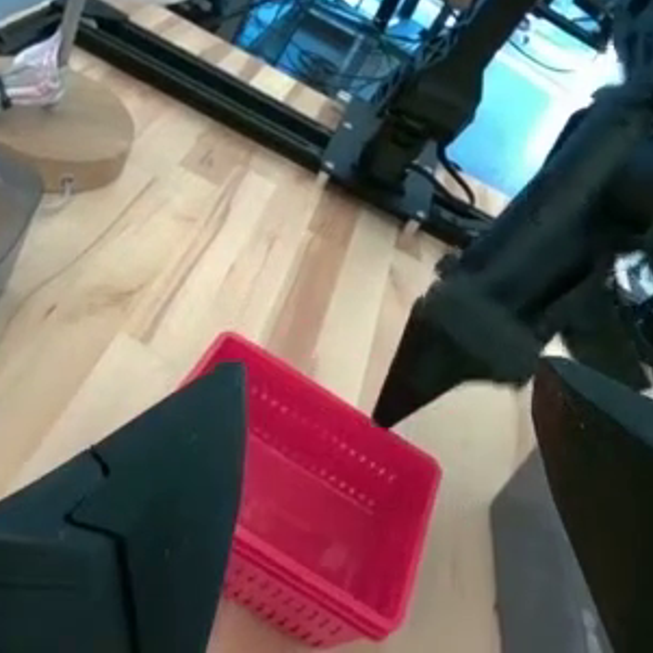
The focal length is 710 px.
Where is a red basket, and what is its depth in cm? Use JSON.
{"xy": [341, 482], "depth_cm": 43.4}
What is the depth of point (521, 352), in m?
0.292
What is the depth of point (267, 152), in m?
0.737
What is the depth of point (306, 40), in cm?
306.9
